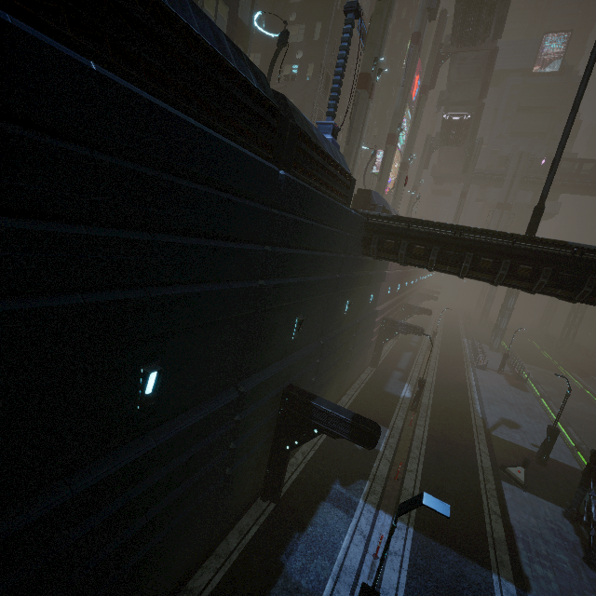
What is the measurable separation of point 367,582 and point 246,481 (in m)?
5.04

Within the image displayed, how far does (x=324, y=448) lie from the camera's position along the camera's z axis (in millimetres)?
15680

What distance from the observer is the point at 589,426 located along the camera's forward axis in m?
27.5

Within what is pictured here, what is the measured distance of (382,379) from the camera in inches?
1010

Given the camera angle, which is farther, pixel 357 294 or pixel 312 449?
pixel 357 294

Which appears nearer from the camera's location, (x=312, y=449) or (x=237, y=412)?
(x=237, y=412)

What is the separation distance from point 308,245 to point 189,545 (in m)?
9.55

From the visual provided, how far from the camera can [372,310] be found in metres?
23.5

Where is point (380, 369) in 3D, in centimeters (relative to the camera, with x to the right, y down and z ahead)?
(769, 665, 2781)

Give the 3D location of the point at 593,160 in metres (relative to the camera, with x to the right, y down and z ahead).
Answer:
(44.71, -20.77, 45.06)

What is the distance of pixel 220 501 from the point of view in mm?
9531

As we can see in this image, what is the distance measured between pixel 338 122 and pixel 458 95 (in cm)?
1980

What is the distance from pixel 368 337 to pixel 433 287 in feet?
210

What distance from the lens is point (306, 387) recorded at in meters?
13.4

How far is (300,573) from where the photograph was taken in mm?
9656

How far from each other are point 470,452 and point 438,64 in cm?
4269

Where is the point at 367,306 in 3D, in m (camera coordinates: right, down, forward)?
(4.90, 0.62, 21.03)

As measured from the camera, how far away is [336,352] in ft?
53.4

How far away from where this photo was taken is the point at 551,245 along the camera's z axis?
12.0m

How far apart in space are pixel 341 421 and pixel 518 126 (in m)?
73.4

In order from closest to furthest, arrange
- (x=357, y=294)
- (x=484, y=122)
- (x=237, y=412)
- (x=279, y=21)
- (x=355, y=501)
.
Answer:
(x=237, y=412)
(x=355, y=501)
(x=357, y=294)
(x=279, y=21)
(x=484, y=122)

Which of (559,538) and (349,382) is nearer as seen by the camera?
(559,538)

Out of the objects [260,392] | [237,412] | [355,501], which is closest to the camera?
[237,412]
